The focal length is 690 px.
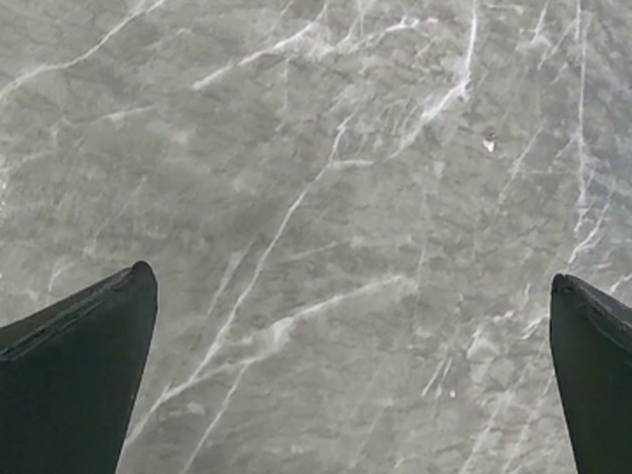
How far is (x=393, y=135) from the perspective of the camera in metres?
0.400

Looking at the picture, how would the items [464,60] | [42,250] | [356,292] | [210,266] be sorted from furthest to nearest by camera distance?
1. [464,60]
2. [356,292]
3. [210,266]
4. [42,250]

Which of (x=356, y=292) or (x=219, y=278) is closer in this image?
(x=219, y=278)

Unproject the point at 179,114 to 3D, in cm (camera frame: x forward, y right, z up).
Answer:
(33.9, -6.6, 6.0)

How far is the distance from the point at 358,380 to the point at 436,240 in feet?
0.317

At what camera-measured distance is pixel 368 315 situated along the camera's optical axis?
385 mm

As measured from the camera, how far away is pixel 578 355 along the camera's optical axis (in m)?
0.125

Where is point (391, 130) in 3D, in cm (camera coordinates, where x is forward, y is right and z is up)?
(39.9, 4.5, 6.3)

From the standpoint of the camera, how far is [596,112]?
49.0cm

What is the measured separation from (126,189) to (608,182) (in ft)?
1.139

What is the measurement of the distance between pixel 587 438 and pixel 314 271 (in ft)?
0.837

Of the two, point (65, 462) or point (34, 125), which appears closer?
point (65, 462)

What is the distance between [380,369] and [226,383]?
0.297 feet

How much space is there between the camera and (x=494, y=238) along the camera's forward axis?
0.433 meters

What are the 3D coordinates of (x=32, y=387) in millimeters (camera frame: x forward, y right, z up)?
(103, -40, -21)

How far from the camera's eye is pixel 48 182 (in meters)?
0.310

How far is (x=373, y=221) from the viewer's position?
0.390 metres

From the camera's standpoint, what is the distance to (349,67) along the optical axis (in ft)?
1.274

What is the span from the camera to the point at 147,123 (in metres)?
0.332

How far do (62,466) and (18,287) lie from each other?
0.685 ft

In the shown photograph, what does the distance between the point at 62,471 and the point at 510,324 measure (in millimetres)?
363

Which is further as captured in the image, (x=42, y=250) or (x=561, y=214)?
(x=561, y=214)

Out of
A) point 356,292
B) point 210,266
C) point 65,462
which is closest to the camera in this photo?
point 65,462
